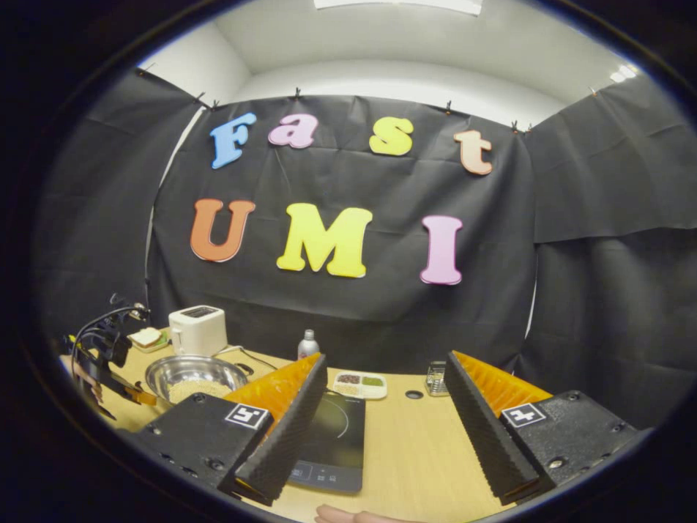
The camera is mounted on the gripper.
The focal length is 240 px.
Input: which of the induction cooktop at <335, 436> and the spot at <269, 354> does the camera see from farther away
Output: spot at <269, 354>
Input: Range to the spot at <564, 176>, in mm?
Output: 624
Input: does the camera sit more than 2000 mm from the spot at <288, 110>
Output: No
Input: Please report the distance between the lens and the spot at <371, 413>. Answer in mm.
Output: 480
Input: Please determine how far apart the spot at <288, 110> and the induction cooktop at <335, 436> are. Answer in mm.
Output: 1478
Input: What is the distance between the camera and the spot at <446, 261>, in mm?
Output: 859
